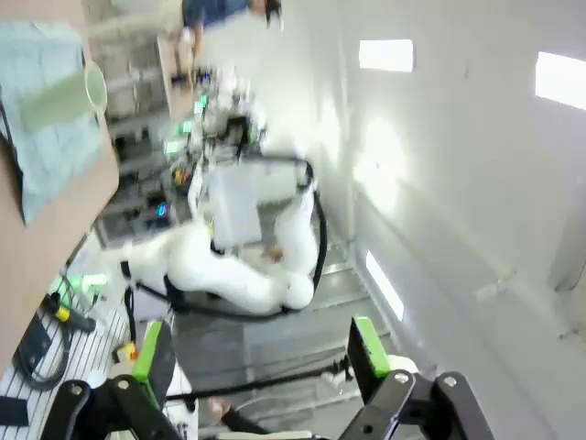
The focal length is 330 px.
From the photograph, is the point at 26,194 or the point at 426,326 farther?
the point at 426,326

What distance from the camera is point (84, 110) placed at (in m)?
0.471

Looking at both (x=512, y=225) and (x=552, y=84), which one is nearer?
(x=552, y=84)

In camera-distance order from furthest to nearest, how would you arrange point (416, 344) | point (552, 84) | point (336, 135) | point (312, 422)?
1. point (336, 135)
2. point (416, 344)
3. point (312, 422)
4. point (552, 84)

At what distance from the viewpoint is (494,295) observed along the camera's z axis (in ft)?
6.565

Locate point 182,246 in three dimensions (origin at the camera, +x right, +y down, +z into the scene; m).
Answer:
(-0.278, 0.052, 0.861)

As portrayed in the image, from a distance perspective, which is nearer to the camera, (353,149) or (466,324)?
(466,324)

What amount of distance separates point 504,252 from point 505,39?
1.344 metres

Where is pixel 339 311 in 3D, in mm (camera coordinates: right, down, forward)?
(681, 1087, 4146)

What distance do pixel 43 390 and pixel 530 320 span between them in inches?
92.98

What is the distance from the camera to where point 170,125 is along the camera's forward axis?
2.421 m

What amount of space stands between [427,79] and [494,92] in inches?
31.15

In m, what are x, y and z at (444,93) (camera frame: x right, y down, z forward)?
(1.202, -1.014, 2.190)

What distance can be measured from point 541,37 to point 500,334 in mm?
1943

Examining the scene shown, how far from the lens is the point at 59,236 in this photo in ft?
1.846

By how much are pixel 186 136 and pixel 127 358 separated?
223.0cm

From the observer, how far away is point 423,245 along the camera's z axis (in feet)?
9.620

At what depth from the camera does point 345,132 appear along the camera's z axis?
4.290 meters

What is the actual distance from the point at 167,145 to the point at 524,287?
265.9 centimetres

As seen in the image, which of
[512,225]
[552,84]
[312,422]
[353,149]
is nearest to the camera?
[552,84]

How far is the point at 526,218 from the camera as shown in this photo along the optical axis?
161.7 centimetres

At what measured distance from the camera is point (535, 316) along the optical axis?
1598mm

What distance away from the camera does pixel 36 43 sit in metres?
0.450
